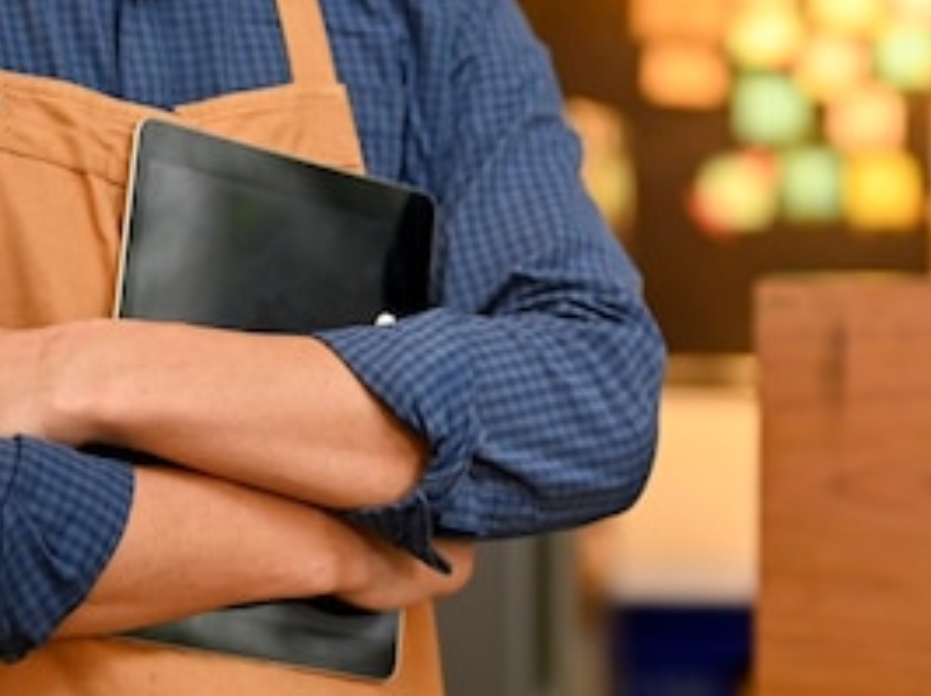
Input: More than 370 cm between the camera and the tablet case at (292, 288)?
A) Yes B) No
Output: B
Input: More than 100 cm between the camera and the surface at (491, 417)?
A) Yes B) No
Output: A
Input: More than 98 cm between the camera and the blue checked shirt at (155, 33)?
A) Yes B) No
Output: A
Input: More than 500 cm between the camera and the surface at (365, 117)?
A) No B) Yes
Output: A
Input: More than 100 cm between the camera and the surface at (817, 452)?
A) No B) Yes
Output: B
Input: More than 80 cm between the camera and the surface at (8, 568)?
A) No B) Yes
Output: B
